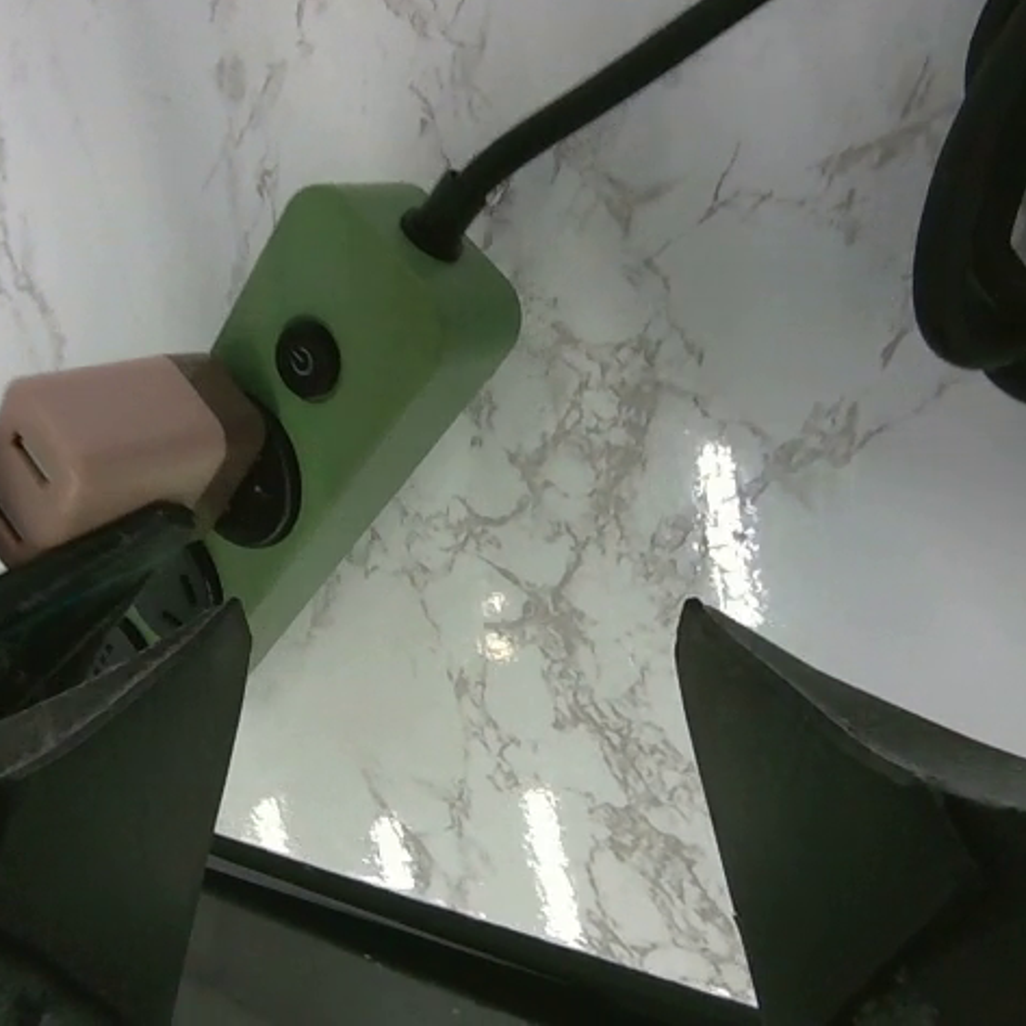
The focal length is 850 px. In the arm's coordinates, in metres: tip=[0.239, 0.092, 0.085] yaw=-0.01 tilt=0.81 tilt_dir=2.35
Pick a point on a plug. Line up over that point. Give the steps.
Plug: pixel (109, 450)
Going straight down, the gripper lands at: (648, 511)
Gap right in the picture ≈ -0.055 m
Gap up in the picture ≈ 0.029 m
Picture right, in the arm's axes = (cos(yaw), sin(yaw)) = (cos(-0.01), sin(-0.01)) = (1.000, -0.010)
Picture up, in the arm's axes = (-sin(yaw), cos(yaw)) = (0.010, 1.000)
Move = gap right · picture right + gap up · picture up = -0.055 · (1.000, -0.010) + 0.029 · (0.010, 1.000) = (-0.055, 0.030) m
New position = tip + move = (0.239, 0.092) + (-0.055, 0.030) = (0.184, 0.122) m
Length of the move = √((-0.055)² + 0.030²) = 0.063 m
Lined up before the move (within 0.02 m)? 0.063 ≥ 0.02, so no
